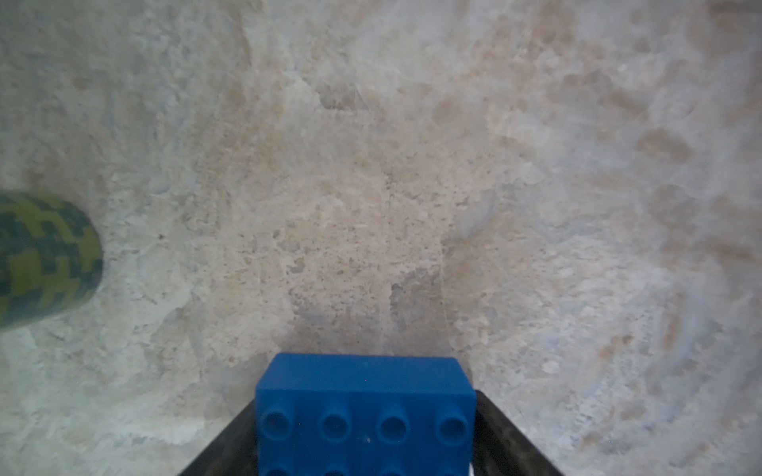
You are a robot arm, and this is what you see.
The blue brick is located 0.024m from the end effector's fingertips.
